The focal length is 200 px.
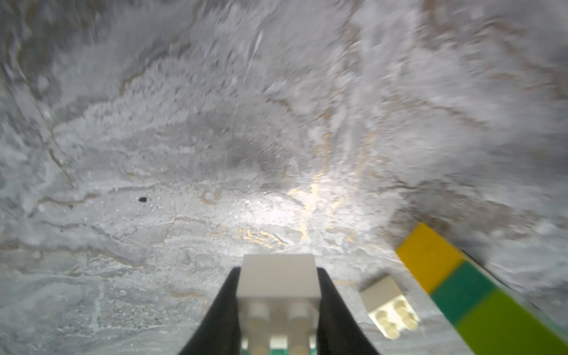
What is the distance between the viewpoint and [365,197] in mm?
150

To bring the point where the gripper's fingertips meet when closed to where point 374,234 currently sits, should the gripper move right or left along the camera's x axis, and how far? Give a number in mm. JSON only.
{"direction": "right", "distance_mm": 76}

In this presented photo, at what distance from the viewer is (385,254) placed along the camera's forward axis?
0.546 feet

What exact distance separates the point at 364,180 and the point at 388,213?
0.114 feet

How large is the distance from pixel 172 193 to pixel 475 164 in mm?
221

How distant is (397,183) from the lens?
0.482 ft

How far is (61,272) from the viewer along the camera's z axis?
0.531ft

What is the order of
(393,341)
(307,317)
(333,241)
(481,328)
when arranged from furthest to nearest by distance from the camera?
(393,341) → (333,241) → (481,328) → (307,317)

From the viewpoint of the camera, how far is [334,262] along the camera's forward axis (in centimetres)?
16.7

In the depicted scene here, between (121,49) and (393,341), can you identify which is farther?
(393,341)

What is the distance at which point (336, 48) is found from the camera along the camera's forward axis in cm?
11.9

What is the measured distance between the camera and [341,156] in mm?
139

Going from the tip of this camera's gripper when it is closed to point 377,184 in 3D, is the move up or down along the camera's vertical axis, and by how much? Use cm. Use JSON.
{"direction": "up", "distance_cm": 4.0}

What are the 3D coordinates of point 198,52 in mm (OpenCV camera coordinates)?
(-48, -64, 118)

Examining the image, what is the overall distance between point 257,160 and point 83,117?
0.11 meters

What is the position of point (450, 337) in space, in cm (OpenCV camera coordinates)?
(17.3, 16.0, 20.1)

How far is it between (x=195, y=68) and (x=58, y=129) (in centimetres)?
9.9

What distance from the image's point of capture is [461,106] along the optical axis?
0.13 m

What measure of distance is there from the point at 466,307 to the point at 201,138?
0.18 m

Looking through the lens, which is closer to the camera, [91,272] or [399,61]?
[399,61]

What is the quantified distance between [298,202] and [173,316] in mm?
153

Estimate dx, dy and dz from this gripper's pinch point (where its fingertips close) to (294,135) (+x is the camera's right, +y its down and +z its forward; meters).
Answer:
(0.010, -0.071, 0.039)

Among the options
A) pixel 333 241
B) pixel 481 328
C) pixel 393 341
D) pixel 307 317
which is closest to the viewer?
pixel 307 317

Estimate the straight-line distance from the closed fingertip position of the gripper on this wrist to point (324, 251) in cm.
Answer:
7.8

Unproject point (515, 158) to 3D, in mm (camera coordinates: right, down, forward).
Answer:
(171, -7, 144)

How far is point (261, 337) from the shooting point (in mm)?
73

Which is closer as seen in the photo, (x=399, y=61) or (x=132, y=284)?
(x=399, y=61)
